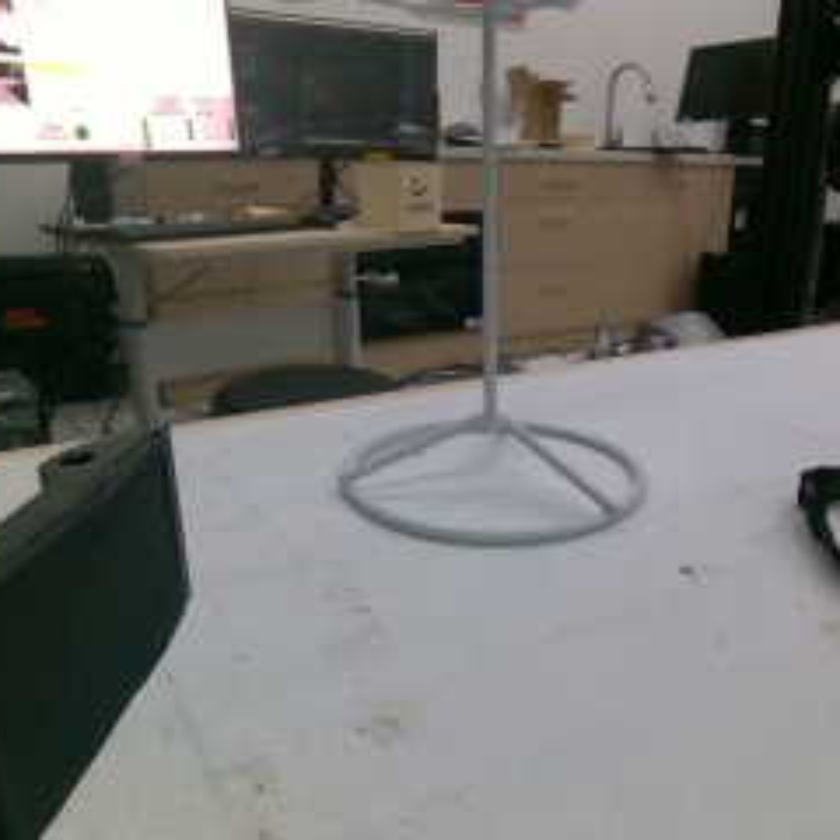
1. Compared to 0.4 ft, is the white box wider? (Y/N)
Y
2. Give me the range from the camera to the black round stool. (in feet) Roughly is fine.
4 ft
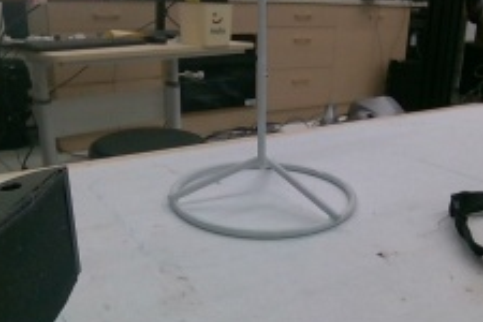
3. Give me the range from the camera to the black round stool. (in feet) Roughly is fine.
4 ft
